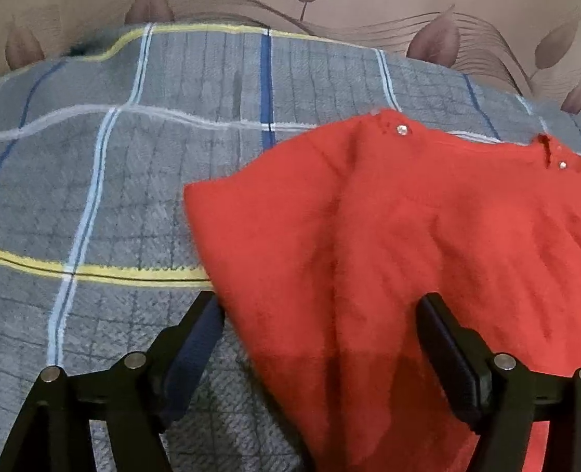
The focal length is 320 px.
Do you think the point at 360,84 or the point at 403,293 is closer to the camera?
The point at 403,293.
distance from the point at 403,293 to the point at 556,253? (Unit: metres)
0.093 m.
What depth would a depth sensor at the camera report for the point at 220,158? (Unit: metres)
0.173 m.
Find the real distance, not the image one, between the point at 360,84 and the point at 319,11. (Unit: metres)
0.091 m.
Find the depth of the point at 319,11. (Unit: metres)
0.244 m.
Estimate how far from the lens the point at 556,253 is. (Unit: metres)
0.119 m.
